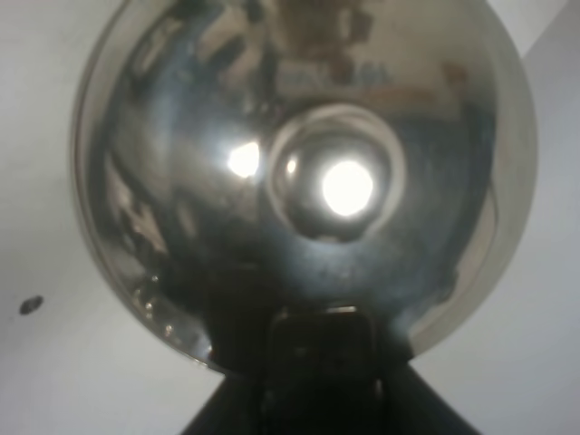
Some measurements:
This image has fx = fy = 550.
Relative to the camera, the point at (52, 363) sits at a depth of 264 mm.
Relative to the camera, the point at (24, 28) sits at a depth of 161 mm.
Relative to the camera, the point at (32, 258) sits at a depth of 217 mm.
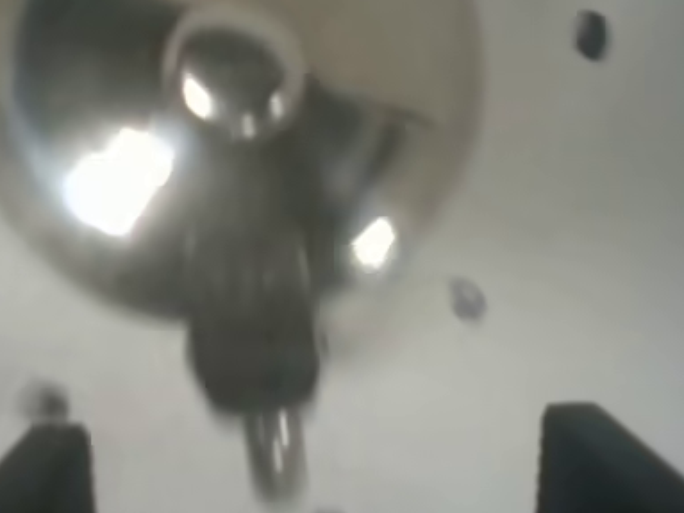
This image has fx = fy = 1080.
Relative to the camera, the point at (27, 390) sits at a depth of 240 mm.
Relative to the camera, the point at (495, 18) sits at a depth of 250 mm.
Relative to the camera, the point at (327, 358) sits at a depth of 252 mm.
